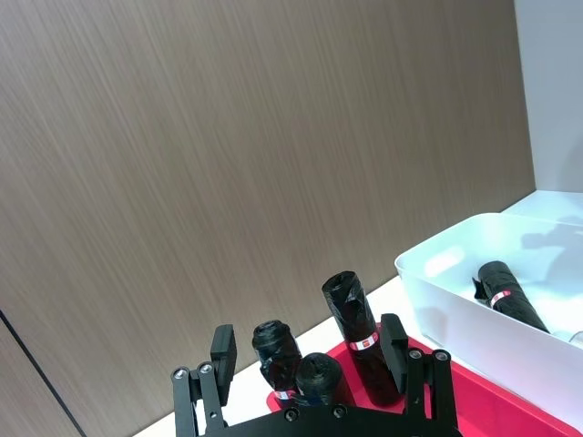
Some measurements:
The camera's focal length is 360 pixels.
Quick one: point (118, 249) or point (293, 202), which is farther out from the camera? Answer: point (293, 202)
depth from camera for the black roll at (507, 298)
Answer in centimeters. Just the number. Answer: 44.9
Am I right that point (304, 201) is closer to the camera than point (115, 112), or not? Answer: Nope
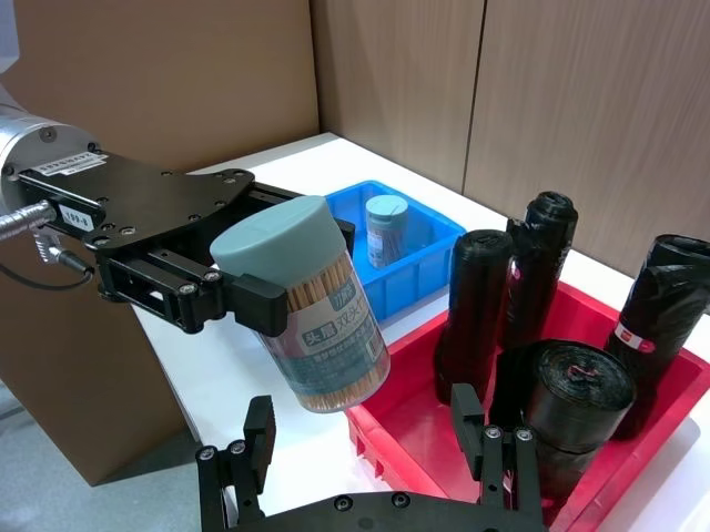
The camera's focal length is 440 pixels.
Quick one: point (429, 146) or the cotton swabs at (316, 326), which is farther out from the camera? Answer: point (429, 146)
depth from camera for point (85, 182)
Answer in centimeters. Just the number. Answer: 19.6
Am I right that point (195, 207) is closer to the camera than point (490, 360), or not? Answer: Yep
